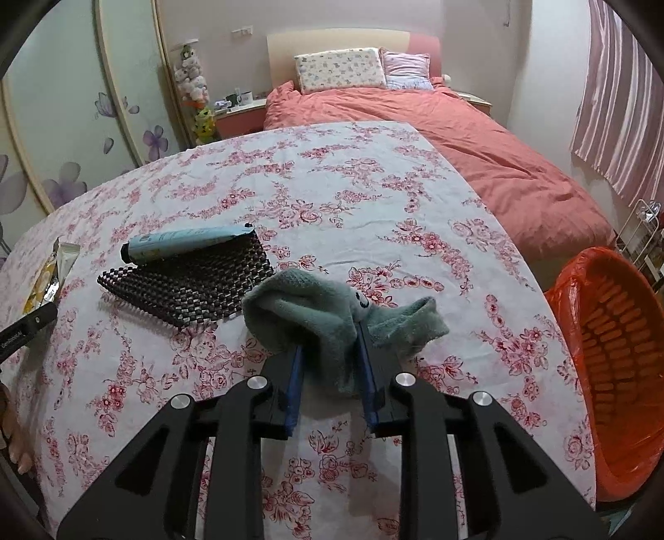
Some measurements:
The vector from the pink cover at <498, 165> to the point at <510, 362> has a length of 98.2 centimeters.
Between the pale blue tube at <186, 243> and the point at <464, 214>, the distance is 22.2 centimeters.
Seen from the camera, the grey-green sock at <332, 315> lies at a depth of 10.4 centimeters.
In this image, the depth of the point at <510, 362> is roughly 11.3 centimeters.
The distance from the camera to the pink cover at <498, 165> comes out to 78.6 centimeters.
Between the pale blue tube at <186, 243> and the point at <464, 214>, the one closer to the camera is the pale blue tube at <186, 243>.
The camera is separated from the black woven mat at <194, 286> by 15.5 centimeters.
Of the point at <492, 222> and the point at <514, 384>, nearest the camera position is the point at <514, 384>.
